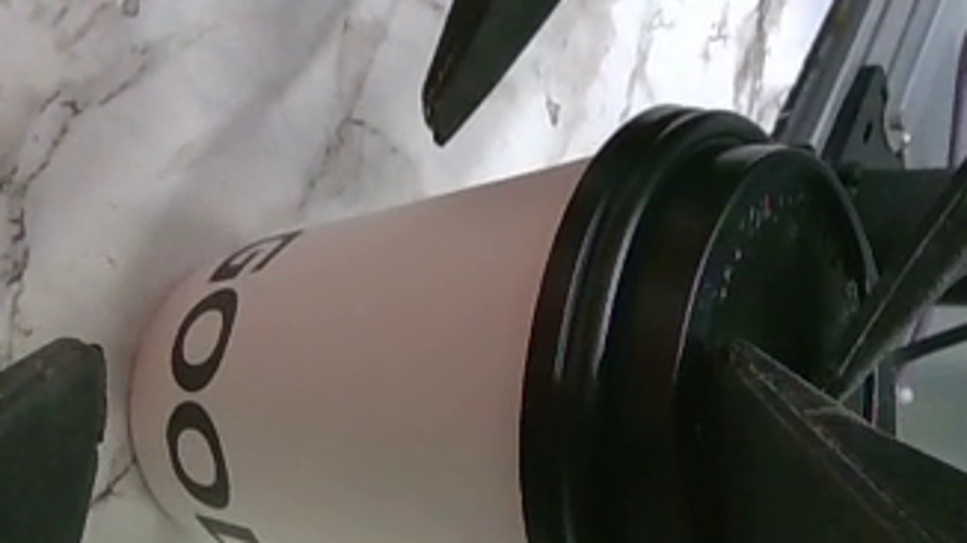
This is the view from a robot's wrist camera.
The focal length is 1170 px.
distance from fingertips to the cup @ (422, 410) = 0.6 inches
